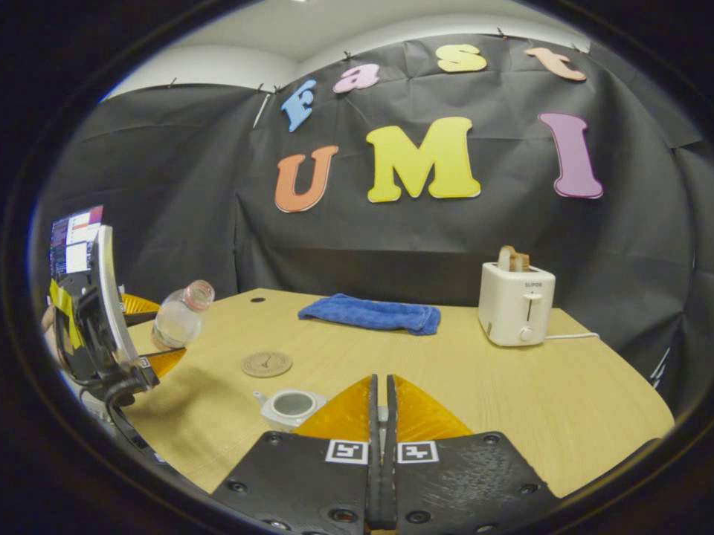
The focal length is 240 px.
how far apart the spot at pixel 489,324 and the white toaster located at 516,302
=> As the crow flies, the spot at pixel 489,324 to the white toaster located at 516,302 is 95 mm.
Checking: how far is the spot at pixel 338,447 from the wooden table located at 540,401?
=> From the spot at pixel 338,447 to the wooden table located at 540,401 it is 315 mm.
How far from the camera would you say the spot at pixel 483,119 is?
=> From where the picture was taken, the spot at pixel 483,119 is about 500 mm away.
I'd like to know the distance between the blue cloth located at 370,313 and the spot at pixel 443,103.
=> The blue cloth located at 370,313 and the spot at pixel 443,103 sit about 798 mm from each other.
